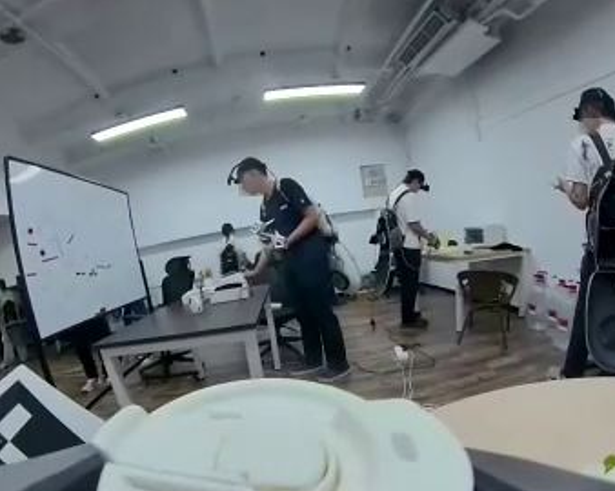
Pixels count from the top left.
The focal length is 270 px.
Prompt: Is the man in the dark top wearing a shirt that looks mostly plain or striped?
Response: Plain

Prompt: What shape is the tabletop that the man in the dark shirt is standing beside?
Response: Rectangular

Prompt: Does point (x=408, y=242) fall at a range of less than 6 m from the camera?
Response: Yes

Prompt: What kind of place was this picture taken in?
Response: It was taken in an indoor workspace with white walls, desks and a whiteboard.

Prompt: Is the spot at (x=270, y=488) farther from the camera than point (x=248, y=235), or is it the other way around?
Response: point (x=248, y=235)

